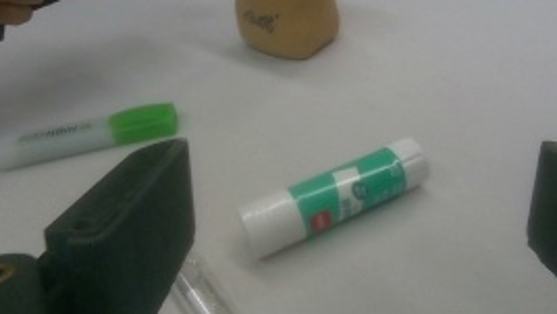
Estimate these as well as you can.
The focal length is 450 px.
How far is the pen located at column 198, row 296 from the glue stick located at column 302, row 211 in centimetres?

approx. 6.0 cm

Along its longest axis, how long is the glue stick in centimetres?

approx. 9.5 cm

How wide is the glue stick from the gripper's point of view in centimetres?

approx. 2.4 cm

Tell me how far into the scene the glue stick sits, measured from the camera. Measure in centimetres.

approx. 20.9 cm

